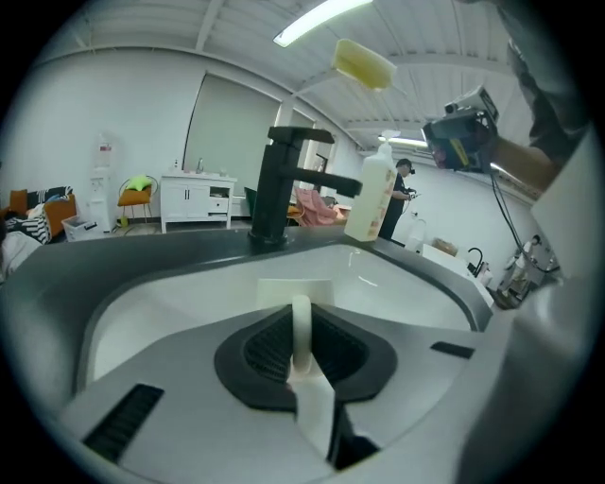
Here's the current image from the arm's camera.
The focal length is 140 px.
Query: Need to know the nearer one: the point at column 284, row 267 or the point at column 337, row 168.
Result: the point at column 284, row 267
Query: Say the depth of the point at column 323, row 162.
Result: about 3.80 m
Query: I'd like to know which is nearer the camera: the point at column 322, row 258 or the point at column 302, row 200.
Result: the point at column 322, row 258
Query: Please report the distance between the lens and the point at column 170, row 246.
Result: about 0.16 m
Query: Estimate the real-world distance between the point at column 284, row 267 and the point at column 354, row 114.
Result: about 4.05 m
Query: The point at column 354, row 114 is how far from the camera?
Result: about 2.64 m
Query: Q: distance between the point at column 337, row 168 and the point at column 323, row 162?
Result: about 0.46 m
